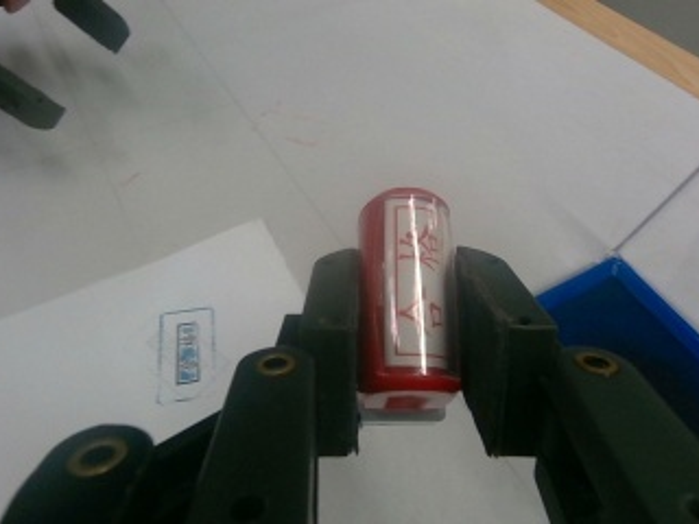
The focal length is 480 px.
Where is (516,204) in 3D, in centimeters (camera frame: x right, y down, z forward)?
(9.7, -3.3, 27.1)

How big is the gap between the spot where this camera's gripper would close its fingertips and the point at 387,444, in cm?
10.2

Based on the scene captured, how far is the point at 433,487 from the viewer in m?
0.180

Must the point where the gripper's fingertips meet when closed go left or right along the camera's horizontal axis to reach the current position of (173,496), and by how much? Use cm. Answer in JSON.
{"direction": "left", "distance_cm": 3.5}

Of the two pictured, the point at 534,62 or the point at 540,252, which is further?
the point at 534,62

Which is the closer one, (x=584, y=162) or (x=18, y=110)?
(x=18, y=110)

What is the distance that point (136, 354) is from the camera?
209 millimetres

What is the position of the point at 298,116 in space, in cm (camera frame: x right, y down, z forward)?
(-3.4, -9.6, 31.3)

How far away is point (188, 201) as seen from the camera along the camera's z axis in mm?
265

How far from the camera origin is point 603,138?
310 mm

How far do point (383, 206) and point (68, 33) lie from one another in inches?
14.60

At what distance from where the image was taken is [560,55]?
37.0 centimetres

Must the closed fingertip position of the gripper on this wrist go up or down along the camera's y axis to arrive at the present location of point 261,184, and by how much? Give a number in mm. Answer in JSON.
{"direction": "up", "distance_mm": 51}

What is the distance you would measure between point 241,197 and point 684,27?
175.7 centimetres

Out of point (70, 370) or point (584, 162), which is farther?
point (584, 162)

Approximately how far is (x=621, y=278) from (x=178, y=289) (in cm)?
21.2

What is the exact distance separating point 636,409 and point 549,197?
238 millimetres

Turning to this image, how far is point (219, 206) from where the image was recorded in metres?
0.265

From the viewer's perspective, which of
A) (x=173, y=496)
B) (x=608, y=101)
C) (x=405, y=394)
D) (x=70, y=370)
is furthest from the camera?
(x=608, y=101)

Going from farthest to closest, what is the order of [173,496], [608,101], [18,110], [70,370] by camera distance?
[608,101] > [18,110] > [70,370] > [173,496]

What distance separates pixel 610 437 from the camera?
0.054 metres

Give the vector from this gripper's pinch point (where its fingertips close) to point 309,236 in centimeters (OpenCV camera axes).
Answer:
(-3.3, -2.0, 14.0)

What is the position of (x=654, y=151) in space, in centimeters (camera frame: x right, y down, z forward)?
(20.1, -7.3, 30.4)

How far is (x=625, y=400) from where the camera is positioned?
60 mm

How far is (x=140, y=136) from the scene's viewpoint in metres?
0.297

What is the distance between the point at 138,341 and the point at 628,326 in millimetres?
218

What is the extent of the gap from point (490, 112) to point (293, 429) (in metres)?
0.310
